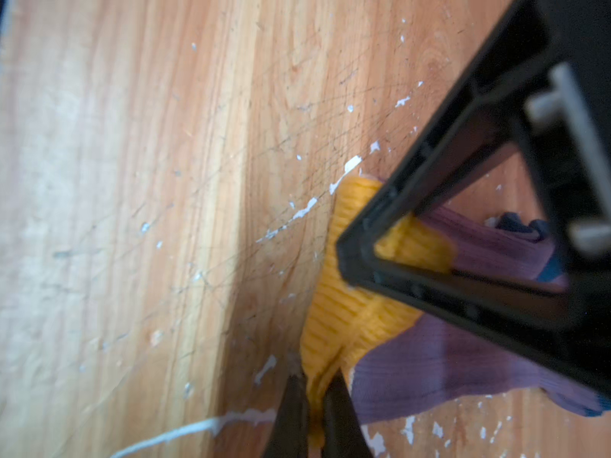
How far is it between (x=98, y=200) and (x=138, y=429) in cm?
6.5

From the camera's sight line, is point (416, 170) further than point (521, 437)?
No

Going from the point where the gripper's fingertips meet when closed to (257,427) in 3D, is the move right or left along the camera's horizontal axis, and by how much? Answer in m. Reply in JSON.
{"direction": "left", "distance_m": 0.020}

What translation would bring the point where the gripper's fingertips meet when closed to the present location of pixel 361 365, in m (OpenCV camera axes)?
(0.021, 0.007, 0.016)

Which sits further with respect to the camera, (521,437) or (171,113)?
(521,437)

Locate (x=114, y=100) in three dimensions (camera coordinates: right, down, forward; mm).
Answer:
(-57, -37, 79)

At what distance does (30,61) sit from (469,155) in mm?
122

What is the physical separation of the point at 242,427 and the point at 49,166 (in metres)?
0.097

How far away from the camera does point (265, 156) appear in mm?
99

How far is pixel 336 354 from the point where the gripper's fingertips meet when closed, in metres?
0.015

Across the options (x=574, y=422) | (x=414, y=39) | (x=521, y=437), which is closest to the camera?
(x=414, y=39)

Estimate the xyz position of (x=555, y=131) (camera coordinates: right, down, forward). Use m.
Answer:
(0.045, -0.016, 0.043)

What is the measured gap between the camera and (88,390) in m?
0.076

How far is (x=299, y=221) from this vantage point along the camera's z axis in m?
0.104

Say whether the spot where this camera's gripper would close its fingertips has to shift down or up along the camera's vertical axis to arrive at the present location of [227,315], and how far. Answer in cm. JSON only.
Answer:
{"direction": "up", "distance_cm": 2.0}

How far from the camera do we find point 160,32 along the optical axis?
0.085 metres

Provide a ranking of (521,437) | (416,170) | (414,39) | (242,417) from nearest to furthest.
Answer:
(416,170), (242,417), (414,39), (521,437)

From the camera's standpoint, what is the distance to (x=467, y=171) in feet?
0.240

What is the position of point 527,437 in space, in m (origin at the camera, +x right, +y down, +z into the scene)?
(0.156, 0.137, 0.177)

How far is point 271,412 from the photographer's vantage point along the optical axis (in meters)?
0.098

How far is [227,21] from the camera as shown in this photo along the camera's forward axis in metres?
0.094

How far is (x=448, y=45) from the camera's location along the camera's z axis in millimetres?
148

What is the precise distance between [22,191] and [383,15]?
0.157 m

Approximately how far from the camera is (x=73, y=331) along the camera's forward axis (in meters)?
0.074

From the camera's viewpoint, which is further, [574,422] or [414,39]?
[574,422]

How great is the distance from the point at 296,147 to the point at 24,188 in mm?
81

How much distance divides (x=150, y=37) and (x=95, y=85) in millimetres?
22
